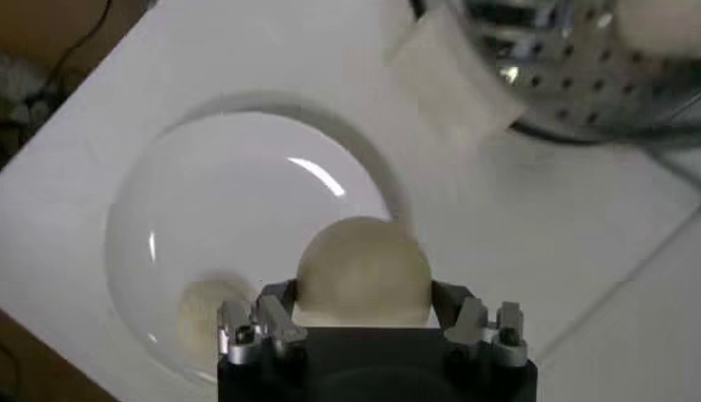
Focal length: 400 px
Distance of point column 240, row 151 from the lens? -> 16.9 inches
So is point column 540, row 239 further from the camera than 30 inches, would you say? Answer yes or no. -> no
how far between point column 658, row 344 and point column 345, row 201 -> 17.0 inches
Can you estimate how far point column 167, row 109 is from point column 568, row 185? -> 18.3 inches
What's the range from the camera to point column 568, row 185? -> 18.5 inches
How do point column 658, row 344 and point column 173, row 102 compare, which is closer to the camera? -> point column 173, row 102
Quick check: how far is point column 540, row 239 from point column 240, row 151? -> 14.3 inches
